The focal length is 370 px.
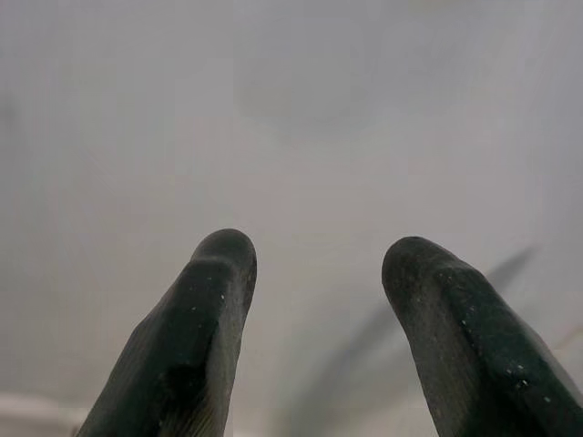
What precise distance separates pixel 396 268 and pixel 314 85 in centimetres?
13.6

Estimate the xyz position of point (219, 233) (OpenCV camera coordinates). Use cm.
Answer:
(-2.1, 0.4, 10.2)

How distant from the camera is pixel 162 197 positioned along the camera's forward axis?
0.270 meters

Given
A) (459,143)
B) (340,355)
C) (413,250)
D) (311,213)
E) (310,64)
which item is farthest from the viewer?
(340,355)

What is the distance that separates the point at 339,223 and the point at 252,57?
12.6 cm

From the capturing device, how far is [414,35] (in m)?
0.179

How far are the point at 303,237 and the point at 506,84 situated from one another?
6.29 inches

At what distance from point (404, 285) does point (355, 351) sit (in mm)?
328

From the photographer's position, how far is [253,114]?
217mm

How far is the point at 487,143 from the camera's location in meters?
0.214

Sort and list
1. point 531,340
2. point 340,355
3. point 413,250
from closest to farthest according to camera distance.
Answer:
point 531,340 < point 413,250 < point 340,355

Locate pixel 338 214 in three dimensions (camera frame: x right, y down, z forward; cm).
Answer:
(3.0, -0.3, 26.3)

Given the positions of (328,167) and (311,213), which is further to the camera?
(311,213)

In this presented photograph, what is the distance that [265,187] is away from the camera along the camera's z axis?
0.253 meters

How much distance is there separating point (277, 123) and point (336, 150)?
0.040 m

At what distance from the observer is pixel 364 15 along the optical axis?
0.175m

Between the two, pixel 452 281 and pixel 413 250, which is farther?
pixel 413 250

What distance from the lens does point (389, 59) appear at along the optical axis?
189mm

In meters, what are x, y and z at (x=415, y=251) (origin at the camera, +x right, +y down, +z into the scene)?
(0.029, 0.008, 0.091)

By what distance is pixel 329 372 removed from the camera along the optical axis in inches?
17.16

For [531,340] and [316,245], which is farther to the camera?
[316,245]

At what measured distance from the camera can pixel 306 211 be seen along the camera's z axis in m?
0.264

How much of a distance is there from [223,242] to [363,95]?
0.468 feet
